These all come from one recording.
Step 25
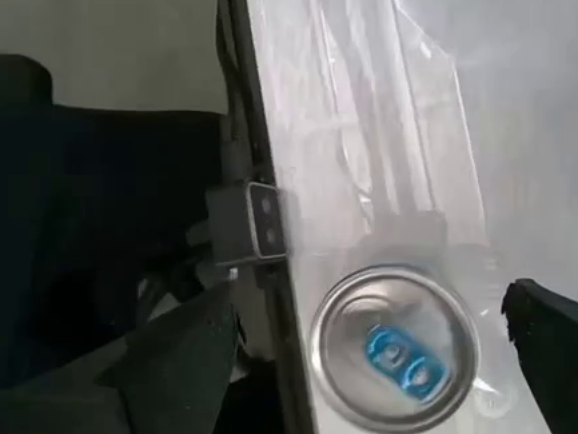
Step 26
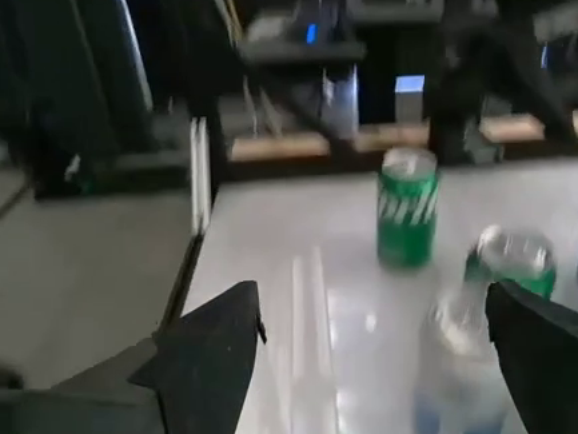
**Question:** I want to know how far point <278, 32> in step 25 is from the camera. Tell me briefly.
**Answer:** Somewhere near 11.3 inches.

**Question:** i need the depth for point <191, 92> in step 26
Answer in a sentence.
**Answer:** I'd estimate 23.8 inches.

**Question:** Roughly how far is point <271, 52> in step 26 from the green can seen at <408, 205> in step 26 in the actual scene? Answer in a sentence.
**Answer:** That's roughly 34.1 inches.

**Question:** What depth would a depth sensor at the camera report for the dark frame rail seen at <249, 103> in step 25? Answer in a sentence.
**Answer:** It's roughly 11.4 inches from the lens.

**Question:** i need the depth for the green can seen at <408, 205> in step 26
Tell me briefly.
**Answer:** About 16.6 inches from the camera.

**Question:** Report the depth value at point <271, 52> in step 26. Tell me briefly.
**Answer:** Estimated at 45.6 inches.

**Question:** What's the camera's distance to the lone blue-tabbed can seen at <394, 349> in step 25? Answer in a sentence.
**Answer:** I'd estimate 9.5 inches.

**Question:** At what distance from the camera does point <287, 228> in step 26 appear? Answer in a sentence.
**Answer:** It's 22.8 inches away.

